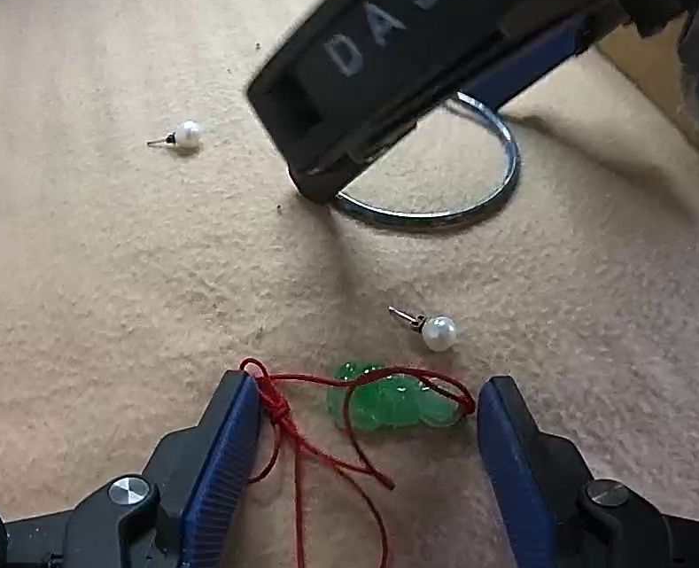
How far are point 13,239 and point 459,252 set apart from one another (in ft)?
0.446

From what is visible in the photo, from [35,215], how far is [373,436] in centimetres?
12.4

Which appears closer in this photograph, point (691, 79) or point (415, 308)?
point (691, 79)

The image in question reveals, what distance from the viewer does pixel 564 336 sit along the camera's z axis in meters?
0.135

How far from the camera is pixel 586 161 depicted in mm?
174

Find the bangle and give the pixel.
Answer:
[453, 216]

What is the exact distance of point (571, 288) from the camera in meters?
0.144

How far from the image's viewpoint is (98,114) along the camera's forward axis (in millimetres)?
182

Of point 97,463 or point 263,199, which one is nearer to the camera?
point 97,463

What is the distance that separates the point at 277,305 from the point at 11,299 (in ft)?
0.258

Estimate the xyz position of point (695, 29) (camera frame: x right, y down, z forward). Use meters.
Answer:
(0.065, -0.047, 0.079)

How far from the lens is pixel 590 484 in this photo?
0.254ft

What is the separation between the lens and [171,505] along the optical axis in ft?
0.251

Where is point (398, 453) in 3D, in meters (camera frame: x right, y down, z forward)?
(0.011, 0.038, 0.118)

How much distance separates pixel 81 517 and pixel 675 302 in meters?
0.158

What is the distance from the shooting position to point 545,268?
14.7 centimetres

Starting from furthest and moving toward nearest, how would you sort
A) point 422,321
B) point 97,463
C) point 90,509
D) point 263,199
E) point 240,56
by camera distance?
point 240,56
point 263,199
point 422,321
point 97,463
point 90,509

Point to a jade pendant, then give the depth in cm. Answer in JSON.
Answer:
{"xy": [394, 402], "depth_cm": 12.4}

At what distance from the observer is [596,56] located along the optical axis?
216 mm
